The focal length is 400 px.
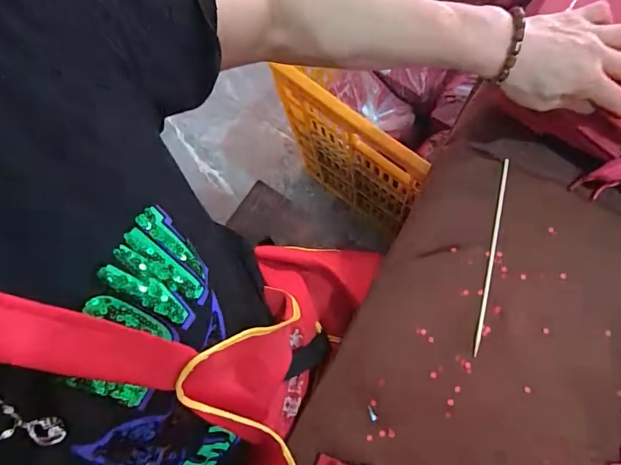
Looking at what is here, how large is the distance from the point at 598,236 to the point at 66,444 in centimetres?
44.0

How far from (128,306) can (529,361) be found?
1.106 ft

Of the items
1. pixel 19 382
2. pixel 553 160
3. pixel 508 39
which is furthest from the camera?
pixel 553 160

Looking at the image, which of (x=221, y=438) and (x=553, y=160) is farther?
(x=553, y=160)

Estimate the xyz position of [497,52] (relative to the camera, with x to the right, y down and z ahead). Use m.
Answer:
(0.146, -0.139, 0.305)

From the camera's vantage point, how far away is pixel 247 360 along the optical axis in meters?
0.285

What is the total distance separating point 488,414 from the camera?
341mm

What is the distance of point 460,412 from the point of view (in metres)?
0.344

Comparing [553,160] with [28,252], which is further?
[553,160]

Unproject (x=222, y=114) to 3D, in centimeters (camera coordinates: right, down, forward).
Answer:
(-21.7, -30.0, 108.4)

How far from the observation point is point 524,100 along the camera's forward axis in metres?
0.333

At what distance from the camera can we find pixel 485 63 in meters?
0.312

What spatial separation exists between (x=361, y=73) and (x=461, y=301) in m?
0.501

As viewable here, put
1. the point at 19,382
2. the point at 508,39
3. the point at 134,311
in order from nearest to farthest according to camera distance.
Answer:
the point at 19,382 → the point at 134,311 → the point at 508,39

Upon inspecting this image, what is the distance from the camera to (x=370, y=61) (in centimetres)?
34.2

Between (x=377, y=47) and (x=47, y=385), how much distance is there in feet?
1.012

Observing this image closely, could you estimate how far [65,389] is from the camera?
0.176 meters

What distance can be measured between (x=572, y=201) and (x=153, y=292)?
1.276 ft

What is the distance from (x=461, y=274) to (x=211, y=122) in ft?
2.877

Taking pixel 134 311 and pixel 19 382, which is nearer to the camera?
pixel 19 382

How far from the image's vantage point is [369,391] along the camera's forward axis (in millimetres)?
361

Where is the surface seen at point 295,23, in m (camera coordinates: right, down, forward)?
(-0.010, -0.161, 0.325)

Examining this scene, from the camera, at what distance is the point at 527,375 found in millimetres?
345
